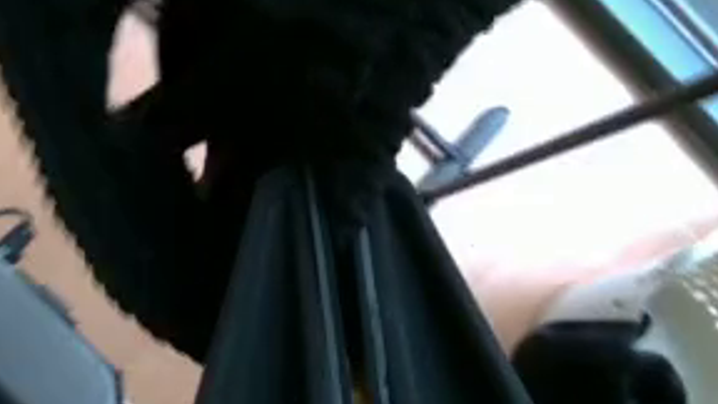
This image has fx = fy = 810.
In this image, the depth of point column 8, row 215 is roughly 3.6 ft.
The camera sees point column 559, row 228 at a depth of 4.5 ft.
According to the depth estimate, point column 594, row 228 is 4.5 ft from the camera.
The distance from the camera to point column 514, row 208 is 4.4 ft.
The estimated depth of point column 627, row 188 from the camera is 4.6 ft.
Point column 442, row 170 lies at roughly 4.2 ft from the camera.
